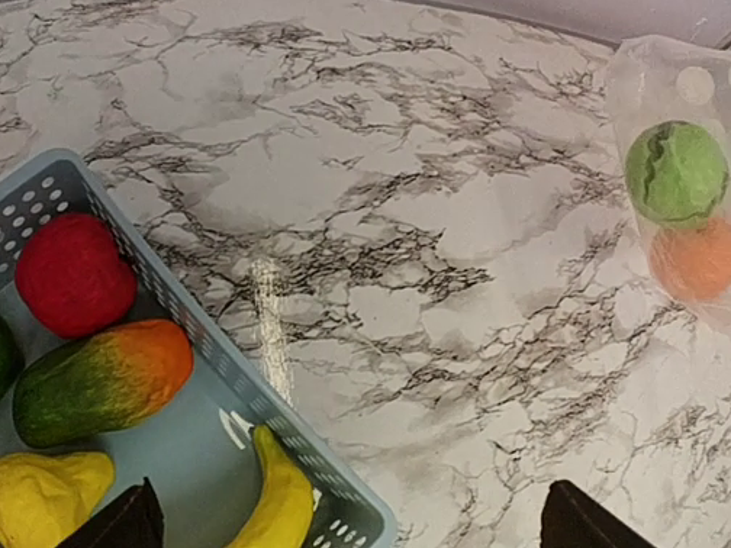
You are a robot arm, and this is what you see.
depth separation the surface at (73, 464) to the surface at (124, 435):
4 cm
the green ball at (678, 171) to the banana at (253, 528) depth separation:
6 cm
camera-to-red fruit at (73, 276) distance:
24 cm
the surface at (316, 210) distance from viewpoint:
37 cm
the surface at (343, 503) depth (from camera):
28 cm
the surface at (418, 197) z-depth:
40 cm
